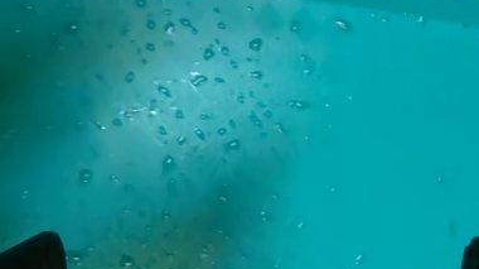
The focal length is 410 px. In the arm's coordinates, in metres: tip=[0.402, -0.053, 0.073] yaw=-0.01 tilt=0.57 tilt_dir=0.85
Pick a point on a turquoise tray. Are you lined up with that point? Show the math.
Turquoise tray: at (269, 114)
Spot straight below the gripper: (187, 185)
Gap right in the picture ≈ 0.037 m
Gap up in the picture ≈ 0.028 m
Picture right, in the arm's axes = (cos(yaw), sin(yaw)) = (cos(-0.01), sin(-0.01)) = (1.000, -0.010)
Picture up, in the arm's axes = (-sin(yaw), cos(yaw)) = (0.010, 1.000)
Move = gap right × picture right + gap up × picture up = 0.037 × (1.000, -0.010) + 0.028 × (0.010, 1.000) = (0.037, 0.028) m
Target = tip + move = (0.402, -0.053) + (0.037, 0.028) = (0.439, -0.025) m
Distance to move = √(0.037² + 0.028²) = 0.046 m
Lined up (within 0.02 m)? 0.046 ≥ 0.02, so no
